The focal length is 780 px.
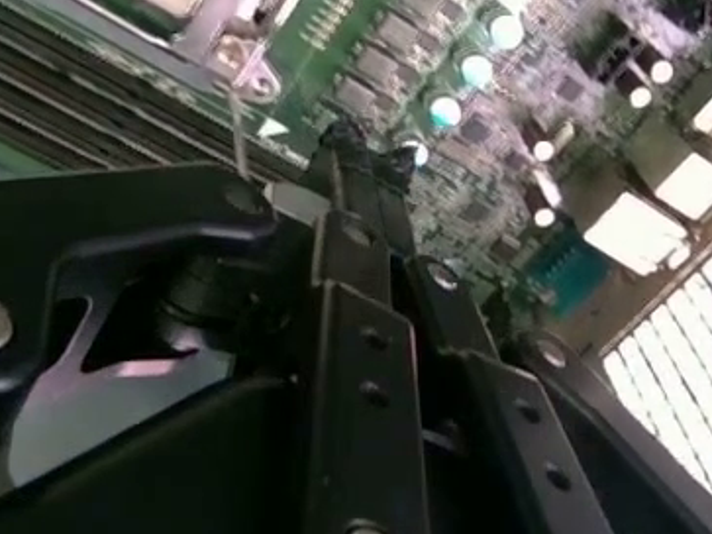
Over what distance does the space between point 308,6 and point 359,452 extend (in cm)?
15.4

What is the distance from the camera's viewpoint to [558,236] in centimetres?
24.4

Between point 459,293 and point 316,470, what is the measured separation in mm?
59

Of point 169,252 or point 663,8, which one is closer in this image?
point 169,252

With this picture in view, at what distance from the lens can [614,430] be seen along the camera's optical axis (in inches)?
4.24

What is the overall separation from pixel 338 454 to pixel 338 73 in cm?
15.7

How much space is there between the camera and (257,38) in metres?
0.201

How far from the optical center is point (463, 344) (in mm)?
108

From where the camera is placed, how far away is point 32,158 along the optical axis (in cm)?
22.1

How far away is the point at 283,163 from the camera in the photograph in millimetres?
227

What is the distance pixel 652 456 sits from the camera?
10.5 centimetres

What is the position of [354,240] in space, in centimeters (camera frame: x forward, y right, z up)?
(11.8, 0.0, 0.4)

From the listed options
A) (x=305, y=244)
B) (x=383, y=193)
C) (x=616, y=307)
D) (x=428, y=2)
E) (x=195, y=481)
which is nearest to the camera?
(x=195, y=481)

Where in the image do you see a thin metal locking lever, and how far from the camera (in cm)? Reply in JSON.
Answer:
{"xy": [234, 130], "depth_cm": 22.0}

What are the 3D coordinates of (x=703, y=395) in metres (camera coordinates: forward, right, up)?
(0.191, 0.081, -0.030)

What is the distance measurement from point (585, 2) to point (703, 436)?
0.111 m

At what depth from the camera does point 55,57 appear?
204 mm

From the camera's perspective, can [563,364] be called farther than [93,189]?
Yes
